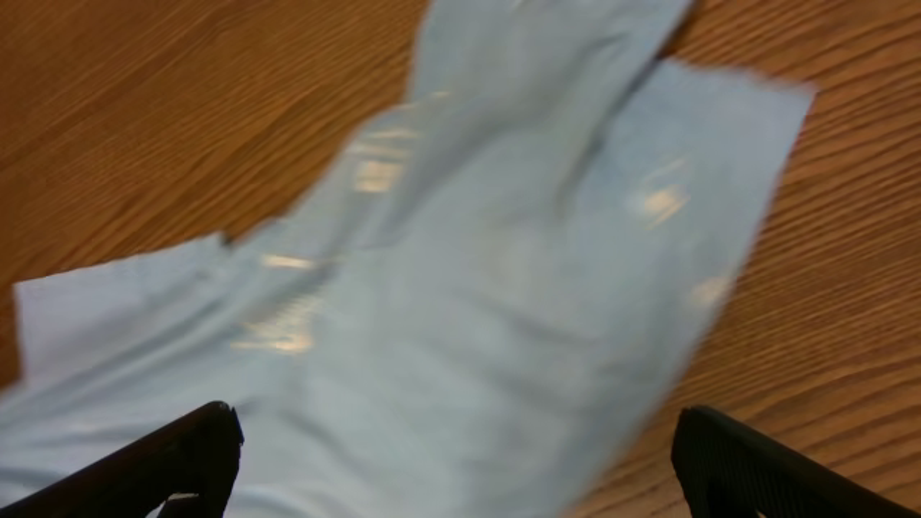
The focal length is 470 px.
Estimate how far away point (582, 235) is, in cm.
27.1
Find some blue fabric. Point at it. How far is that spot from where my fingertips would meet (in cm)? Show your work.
Where the fingertips would meet: at (455, 428), depth ≈ 9.5 cm
Blue fabric: at (442, 333), depth ≈ 28.7 cm
Forward = object depth - fingertip depth = 28.7 - 9.5 = 19.2 cm
Right of the fingertips ≈ -0.8 cm
Down from the fingertips ≈ 1.2 cm
Total distance = √(forward² + right² + down²) = √(19.2² + (-0.8)² + 1.2²) = 19.3 cm
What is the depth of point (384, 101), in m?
0.310
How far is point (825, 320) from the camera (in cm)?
23.7
